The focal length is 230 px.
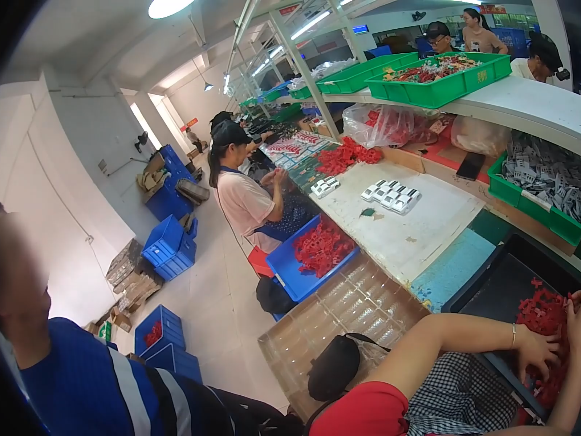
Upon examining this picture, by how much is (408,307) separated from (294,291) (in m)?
0.51

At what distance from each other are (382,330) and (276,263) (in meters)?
0.65

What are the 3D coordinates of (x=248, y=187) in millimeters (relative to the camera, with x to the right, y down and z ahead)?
(-205, -144, 1064)

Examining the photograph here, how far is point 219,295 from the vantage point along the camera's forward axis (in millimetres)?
2041

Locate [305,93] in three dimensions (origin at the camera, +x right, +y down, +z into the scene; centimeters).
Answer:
(7.5, -79.0, 127.3)

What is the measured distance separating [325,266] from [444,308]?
2.253ft

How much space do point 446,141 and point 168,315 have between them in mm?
2557

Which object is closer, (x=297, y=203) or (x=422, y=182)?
(x=422, y=182)

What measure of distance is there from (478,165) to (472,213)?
0.784ft

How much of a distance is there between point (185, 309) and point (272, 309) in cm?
152.3

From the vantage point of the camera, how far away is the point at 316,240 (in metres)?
1.15

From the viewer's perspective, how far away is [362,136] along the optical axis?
0.89 metres

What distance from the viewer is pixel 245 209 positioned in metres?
1.10

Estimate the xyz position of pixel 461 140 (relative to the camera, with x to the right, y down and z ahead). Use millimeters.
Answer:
(637, -297, 631)

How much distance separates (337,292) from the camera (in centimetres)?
89.5

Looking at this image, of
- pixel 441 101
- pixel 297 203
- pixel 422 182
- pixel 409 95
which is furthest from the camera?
pixel 297 203

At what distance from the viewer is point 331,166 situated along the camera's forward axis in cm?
118.5

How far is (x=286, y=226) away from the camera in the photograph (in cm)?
125.4

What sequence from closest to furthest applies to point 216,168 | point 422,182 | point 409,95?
point 409,95
point 422,182
point 216,168

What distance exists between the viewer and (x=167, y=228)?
94.99 inches

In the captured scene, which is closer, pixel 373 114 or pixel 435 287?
pixel 435 287

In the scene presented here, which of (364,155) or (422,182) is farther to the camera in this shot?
(364,155)

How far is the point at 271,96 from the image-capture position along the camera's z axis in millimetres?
2114
